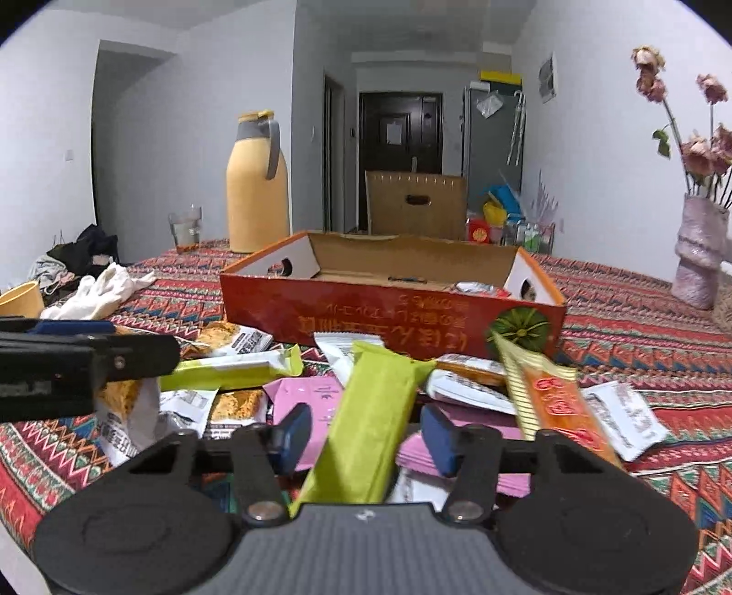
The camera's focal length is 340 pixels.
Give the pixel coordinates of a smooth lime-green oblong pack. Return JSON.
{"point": [370, 420]}
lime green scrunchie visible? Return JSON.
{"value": false}
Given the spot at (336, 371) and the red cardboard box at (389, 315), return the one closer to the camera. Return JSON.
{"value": "spot at (336, 371)"}
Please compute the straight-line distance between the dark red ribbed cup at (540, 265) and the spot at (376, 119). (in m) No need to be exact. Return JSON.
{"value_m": null}
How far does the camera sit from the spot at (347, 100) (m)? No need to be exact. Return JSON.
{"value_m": 3.7}
